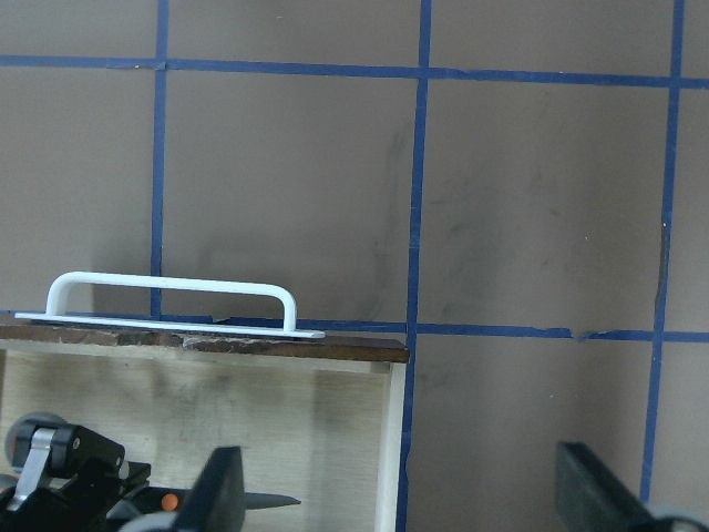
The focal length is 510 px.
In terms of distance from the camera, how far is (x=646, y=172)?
485 mm

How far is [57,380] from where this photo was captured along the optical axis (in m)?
0.378

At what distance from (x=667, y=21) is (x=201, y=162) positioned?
45.7cm

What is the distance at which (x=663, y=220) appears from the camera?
48.8 cm

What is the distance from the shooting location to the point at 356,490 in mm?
378

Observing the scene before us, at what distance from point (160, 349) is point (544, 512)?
0.402 metres

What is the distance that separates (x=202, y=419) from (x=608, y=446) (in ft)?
1.265

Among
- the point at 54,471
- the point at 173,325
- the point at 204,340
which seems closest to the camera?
the point at 54,471

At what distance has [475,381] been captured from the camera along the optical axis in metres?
0.495

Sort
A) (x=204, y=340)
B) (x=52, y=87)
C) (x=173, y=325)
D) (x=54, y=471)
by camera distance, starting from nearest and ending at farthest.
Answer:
(x=54, y=471)
(x=204, y=340)
(x=173, y=325)
(x=52, y=87)

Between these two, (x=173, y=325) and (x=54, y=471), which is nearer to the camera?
(x=54, y=471)

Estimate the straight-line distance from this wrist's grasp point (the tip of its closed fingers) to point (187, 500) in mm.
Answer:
66

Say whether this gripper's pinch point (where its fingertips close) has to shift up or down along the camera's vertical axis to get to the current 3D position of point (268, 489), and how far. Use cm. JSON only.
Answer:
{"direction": "down", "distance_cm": 10.6}

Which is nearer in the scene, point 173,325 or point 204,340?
point 204,340

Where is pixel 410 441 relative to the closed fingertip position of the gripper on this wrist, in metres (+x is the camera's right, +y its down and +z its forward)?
(0.037, 0.114, 0.338)

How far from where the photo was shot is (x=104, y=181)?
481 mm

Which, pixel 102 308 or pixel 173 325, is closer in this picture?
pixel 173 325

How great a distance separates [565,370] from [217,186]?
0.377 m

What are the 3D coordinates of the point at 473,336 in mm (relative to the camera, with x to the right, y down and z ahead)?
(108, 71, 493)

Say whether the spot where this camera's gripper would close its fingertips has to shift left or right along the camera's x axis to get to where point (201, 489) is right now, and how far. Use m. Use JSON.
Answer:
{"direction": "left", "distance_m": 0.048}

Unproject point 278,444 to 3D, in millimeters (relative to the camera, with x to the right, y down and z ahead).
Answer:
(-61, 134, 378)

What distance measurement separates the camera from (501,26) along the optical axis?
476 millimetres

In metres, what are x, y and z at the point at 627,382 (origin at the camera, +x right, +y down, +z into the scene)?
(0.259, 0.117, 0.497)

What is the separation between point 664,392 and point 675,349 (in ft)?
0.143

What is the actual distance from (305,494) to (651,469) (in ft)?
1.157

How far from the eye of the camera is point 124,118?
47.8 centimetres

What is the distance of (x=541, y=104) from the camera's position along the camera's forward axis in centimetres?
48.0
